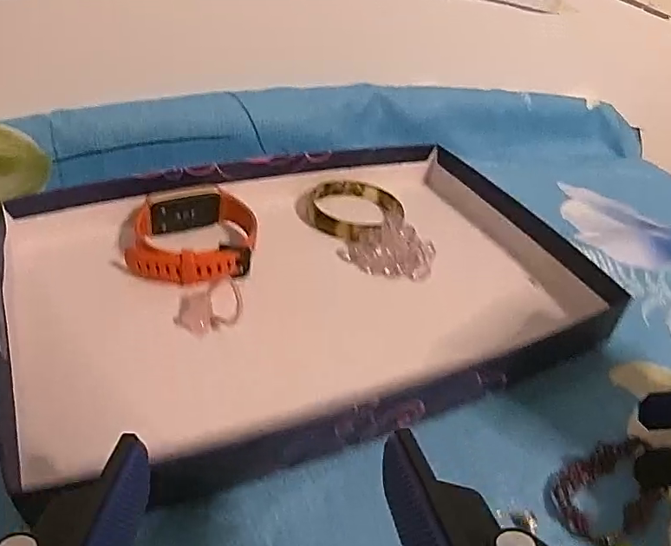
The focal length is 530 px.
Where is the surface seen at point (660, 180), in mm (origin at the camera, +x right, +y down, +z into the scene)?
(374, -109, 523)

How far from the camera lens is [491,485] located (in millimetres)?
191

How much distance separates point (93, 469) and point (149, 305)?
0.092 m

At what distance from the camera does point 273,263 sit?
282 millimetres

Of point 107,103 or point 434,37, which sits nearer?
point 107,103

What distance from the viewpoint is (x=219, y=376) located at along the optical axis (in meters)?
0.214

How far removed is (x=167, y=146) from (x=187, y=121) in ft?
0.074

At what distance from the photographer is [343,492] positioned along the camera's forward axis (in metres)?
0.181

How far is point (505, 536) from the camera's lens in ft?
0.253

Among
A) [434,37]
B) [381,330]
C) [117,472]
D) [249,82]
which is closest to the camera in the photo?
[117,472]

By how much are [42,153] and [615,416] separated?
37.5 cm

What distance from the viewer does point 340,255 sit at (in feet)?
0.977

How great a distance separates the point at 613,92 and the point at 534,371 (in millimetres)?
544

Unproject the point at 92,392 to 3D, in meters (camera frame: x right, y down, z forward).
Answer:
(-0.097, 0.048, 0.194)

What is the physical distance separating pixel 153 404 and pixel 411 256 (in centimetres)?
17.0

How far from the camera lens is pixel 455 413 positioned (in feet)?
0.720

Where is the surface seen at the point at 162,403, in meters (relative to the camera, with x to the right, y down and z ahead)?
(-0.067, 0.051, 0.197)

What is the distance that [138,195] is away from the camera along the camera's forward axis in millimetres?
287

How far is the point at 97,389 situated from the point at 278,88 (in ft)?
0.930

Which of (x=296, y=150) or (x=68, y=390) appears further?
(x=296, y=150)

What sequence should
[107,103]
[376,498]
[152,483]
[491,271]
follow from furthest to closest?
[107,103], [491,271], [376,498], [152,483]

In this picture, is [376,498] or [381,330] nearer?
[376,498]

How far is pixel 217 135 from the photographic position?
368 mm
